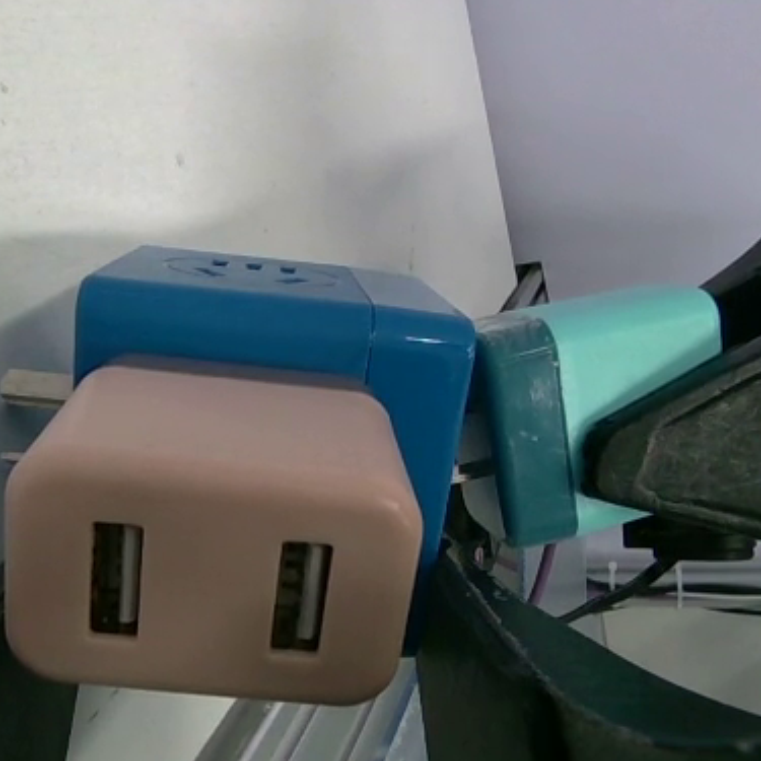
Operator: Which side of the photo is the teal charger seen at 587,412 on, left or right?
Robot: right
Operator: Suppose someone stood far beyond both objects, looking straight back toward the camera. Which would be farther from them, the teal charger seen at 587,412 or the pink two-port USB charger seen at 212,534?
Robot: the pink two-port USB charger
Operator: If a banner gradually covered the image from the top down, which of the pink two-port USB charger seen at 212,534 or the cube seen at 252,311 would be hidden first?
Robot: the cube
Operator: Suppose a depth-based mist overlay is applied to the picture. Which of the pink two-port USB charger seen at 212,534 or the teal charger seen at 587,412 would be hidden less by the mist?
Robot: the pink two-port USB charger
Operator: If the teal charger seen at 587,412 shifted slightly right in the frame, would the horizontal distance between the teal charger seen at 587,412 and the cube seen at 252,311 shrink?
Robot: no
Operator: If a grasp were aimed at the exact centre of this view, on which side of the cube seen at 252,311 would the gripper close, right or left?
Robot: right
